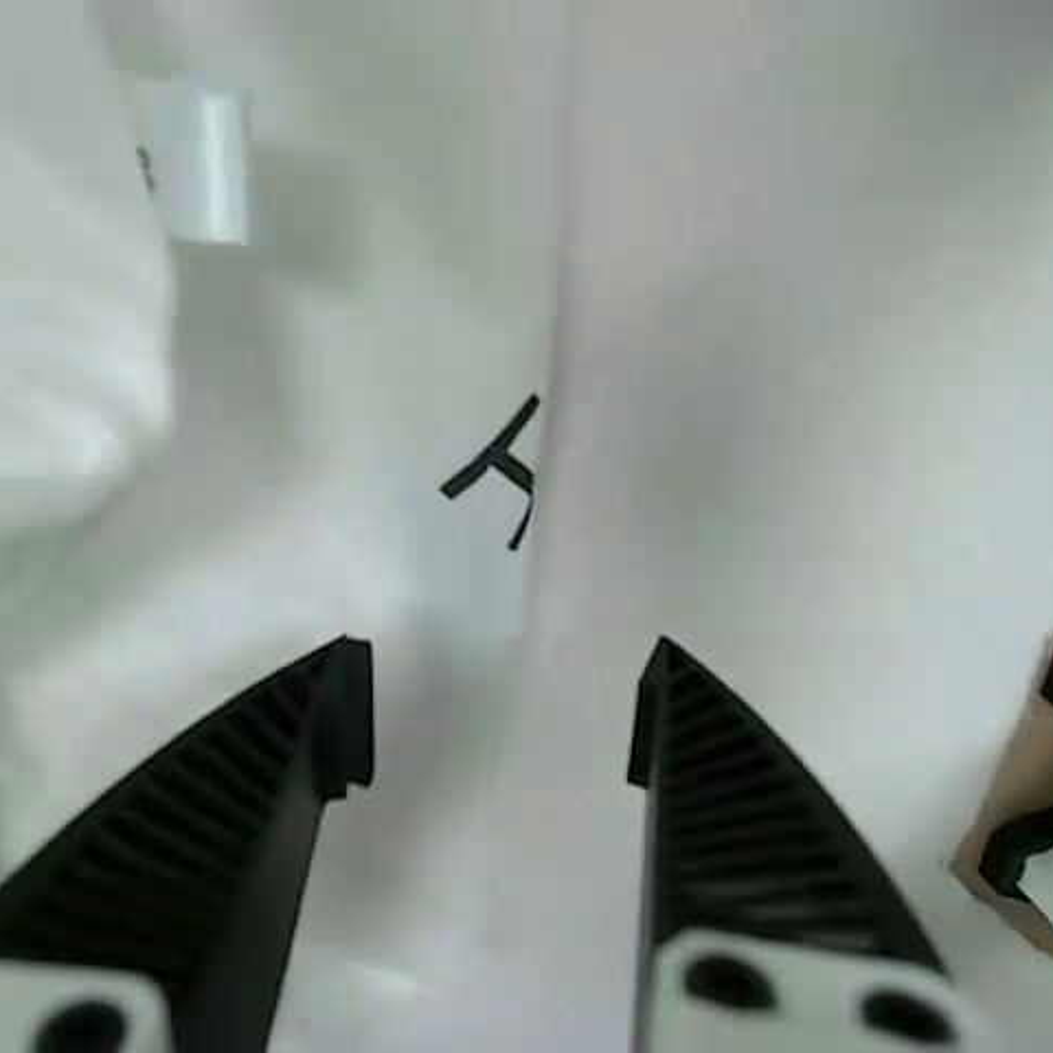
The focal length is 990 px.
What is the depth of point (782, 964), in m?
0.076
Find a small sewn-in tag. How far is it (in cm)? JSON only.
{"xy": [200, 161], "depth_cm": 12.4}
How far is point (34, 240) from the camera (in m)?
0.123
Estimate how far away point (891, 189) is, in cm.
14.4
